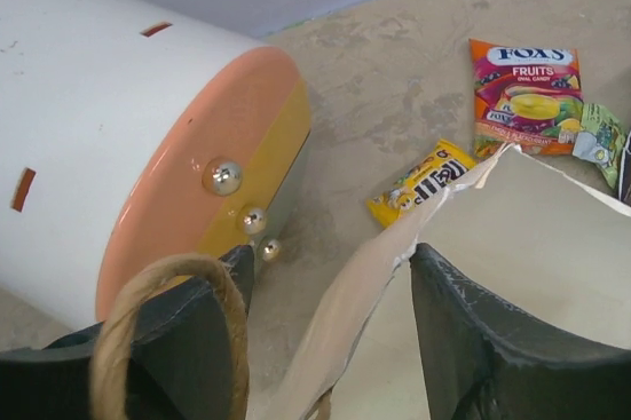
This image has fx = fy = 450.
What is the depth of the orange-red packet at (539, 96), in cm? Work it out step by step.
True size ≈ 11.8 cm
Edge pixels: (474, 99), (581, 95)
Apparent size = √((581 - 474)² + (99 - 95)²) = 107 px
Distance = focal length · true size / apparent size = 450 · 11.8 / 107 = 49.6 cm
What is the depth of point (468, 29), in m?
0.578
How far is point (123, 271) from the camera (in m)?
0.219
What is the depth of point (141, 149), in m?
0.219
